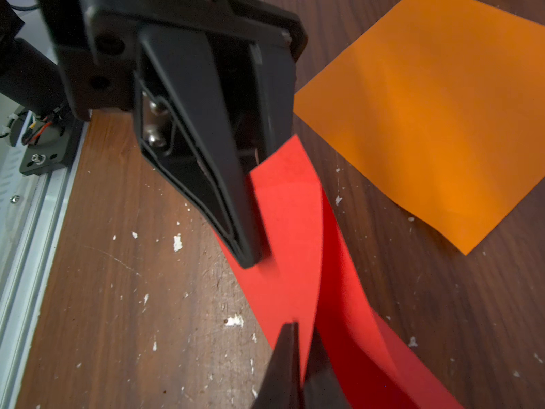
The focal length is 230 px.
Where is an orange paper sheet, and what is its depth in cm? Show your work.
Location: (458, 100)
Edges: (373, 182), (532, 22)
Size in the image = √((532 - 373)² + (182 - 22)²) = 226 px
Actual size ≈ 19.4 cm
Depth = focal length · actual size / size in the image = 230 · 19.4 / 226 = 19.7 cm
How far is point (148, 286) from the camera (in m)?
0.20
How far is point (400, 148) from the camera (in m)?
0.18
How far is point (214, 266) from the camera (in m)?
0.19
